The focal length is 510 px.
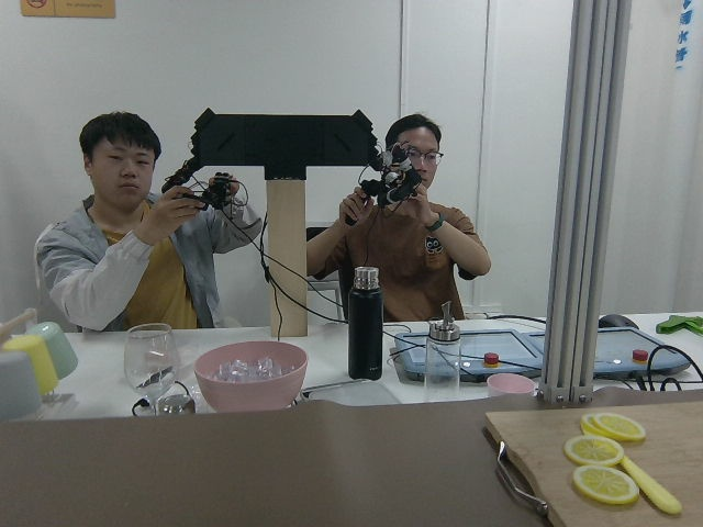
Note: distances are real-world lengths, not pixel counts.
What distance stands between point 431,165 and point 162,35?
1.471 m

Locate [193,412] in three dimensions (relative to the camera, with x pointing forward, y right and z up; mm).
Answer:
(836, -259, -239)

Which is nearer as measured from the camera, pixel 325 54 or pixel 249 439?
pixel 249 439

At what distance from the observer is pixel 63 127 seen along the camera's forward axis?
231.6 centimetres

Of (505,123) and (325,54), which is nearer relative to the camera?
(325,54)

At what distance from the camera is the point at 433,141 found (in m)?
1.663

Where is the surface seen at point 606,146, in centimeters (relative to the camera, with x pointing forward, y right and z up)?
(64.5, 32.2, 15.2)

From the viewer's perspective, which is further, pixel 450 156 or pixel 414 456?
pixel 450 156

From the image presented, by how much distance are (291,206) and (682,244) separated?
2.102 meters

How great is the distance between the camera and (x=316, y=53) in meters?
2.405

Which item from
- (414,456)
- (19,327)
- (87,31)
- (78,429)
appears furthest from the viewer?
(87,31)

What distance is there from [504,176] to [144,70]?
180.7 centimetres

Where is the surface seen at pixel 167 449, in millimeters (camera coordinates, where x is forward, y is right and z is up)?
(596, -215, -214)

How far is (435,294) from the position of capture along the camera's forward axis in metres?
1.713

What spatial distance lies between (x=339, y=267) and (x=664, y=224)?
1700 mm

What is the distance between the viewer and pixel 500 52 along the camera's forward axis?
249.5 cm

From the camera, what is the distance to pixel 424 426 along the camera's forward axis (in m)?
0.648

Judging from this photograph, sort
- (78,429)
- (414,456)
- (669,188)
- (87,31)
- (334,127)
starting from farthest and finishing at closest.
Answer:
(669,188)
(87,31)
(334,127)
(78,429)
(414,456)

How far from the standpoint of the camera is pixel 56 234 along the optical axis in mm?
1315

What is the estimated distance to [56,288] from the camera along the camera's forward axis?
1.196m

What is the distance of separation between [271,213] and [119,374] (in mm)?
487

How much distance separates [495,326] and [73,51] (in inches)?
85.30

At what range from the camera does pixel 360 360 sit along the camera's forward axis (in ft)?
3.361
